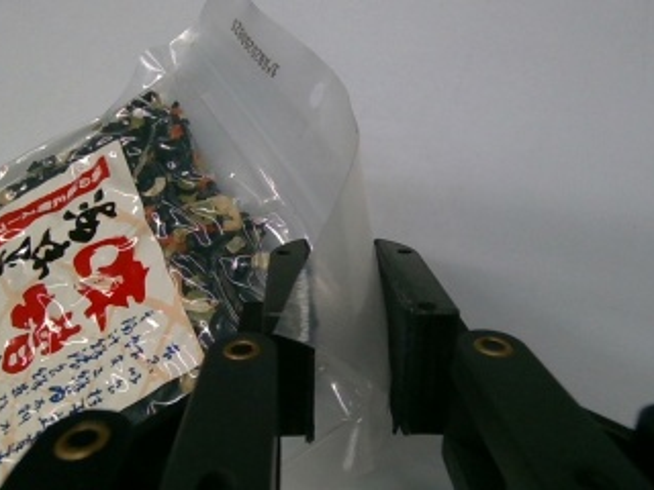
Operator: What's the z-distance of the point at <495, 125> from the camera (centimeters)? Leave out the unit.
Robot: 14.4
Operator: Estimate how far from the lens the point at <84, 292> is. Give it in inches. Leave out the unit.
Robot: 4.9
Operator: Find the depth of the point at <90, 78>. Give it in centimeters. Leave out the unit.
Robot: 22.8
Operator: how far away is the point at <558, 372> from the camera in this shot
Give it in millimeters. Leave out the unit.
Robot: 106
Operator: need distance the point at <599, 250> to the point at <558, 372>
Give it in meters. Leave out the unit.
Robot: 0.035
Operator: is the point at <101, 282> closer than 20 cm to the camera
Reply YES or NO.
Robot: YES.
